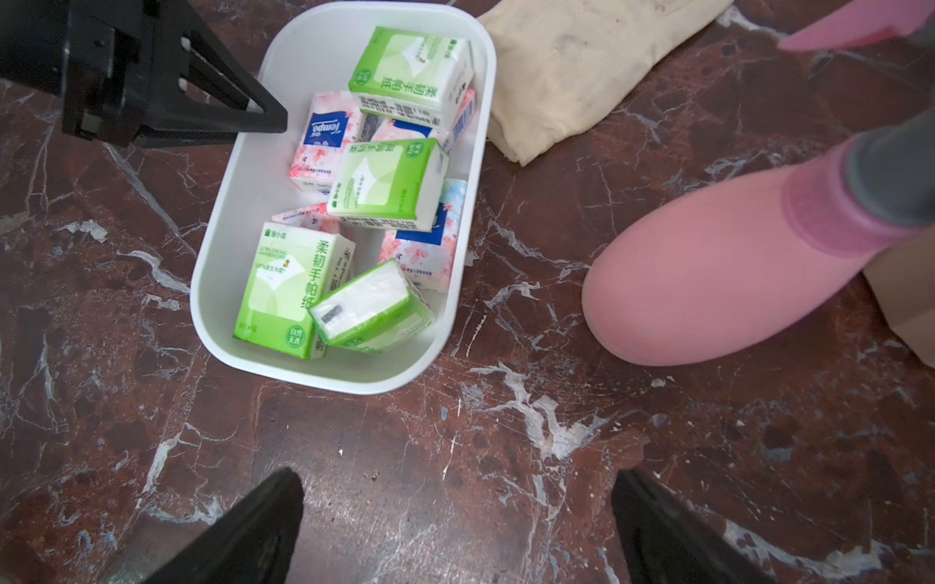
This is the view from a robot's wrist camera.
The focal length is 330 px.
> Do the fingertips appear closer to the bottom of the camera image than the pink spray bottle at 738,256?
yes
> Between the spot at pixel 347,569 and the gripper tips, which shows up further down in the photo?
the spot at pixel 347,569
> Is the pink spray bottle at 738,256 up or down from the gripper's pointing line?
up
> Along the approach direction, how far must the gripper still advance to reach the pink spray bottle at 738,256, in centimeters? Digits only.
4.9
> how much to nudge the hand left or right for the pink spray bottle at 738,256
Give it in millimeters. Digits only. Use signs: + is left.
-100
